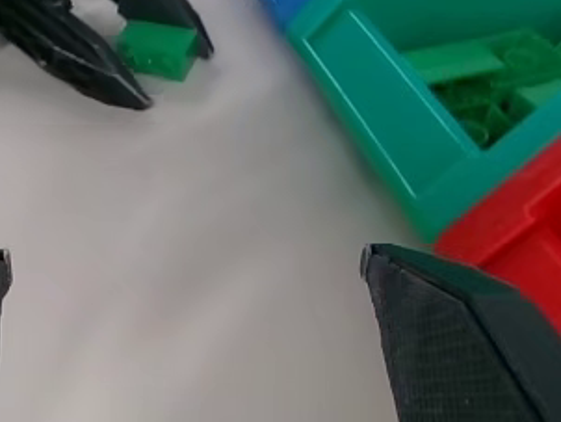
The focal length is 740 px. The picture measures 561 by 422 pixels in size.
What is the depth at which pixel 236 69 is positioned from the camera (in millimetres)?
328

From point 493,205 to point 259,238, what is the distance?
8.3 centimetres

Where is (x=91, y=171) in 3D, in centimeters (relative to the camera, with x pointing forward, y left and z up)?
(26.8, 7.0, 1.5)

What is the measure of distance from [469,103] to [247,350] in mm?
116

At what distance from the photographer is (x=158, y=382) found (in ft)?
0.715

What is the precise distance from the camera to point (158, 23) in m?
0.320

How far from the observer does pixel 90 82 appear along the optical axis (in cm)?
28.9

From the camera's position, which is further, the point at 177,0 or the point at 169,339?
the point at 177,0

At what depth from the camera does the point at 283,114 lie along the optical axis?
0.312 m

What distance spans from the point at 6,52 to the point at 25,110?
0.043 m

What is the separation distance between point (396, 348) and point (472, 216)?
12.3cm

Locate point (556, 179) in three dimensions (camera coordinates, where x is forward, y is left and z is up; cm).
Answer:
(20.3, -6.9, 0.8)

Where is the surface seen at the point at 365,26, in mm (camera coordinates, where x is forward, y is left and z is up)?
(273, -29, 66)

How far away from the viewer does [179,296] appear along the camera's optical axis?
0.241 metres

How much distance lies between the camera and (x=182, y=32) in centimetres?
31.3

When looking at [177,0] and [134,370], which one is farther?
[177,0]

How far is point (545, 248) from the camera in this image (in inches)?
7.98

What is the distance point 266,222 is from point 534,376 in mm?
199

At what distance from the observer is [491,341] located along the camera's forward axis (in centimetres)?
7.6

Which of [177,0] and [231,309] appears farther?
[177,0]

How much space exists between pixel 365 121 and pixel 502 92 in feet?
0.168
